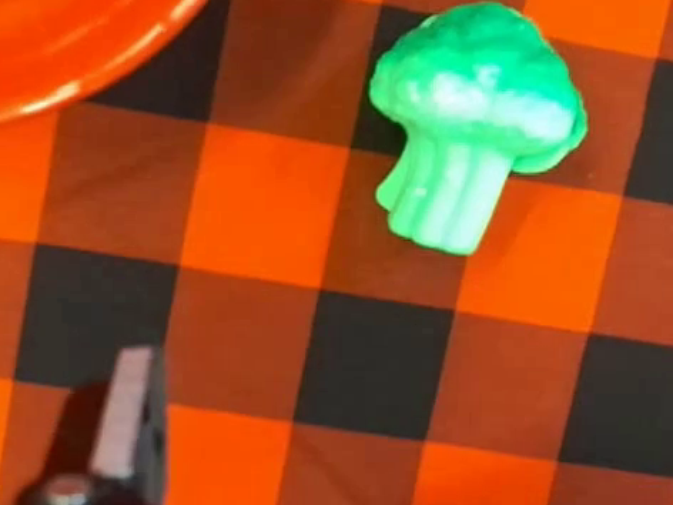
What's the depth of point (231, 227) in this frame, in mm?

approx. 299 mm

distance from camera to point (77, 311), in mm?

approx. 296 mm

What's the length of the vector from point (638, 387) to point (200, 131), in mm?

approx. 153 mm

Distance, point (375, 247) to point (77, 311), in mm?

approx. 88 mm

